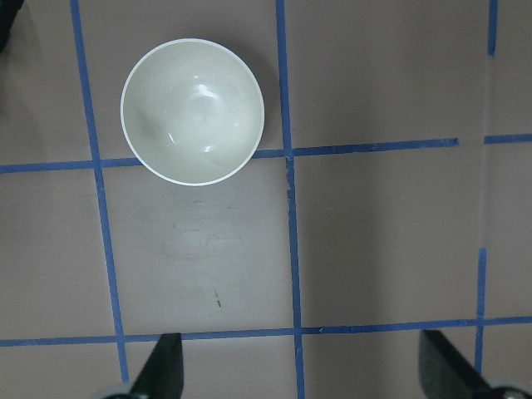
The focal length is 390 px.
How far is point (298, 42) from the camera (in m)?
0.454
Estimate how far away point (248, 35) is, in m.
0.455
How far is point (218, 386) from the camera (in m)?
0.536
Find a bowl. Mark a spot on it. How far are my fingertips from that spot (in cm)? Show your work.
Where the fingertips would meet: pixel (298, 339), depth ~ 16.0 cm
Bowl: pixel (193, 104), depth ~ 46.4 cm
Forward = object depth - fingertip depth = 46.4 - 16.0 = 30.4 cm
Right of the fingertips ~ -10.3 cm
Down from the fingertips ~ -17.4 cm
Distance = sqrt(forward**2 + right**2 + down**2) = sqrt(30.4**2 + (-10.3)**2 + (-17.4)**2) = 36.5 cm
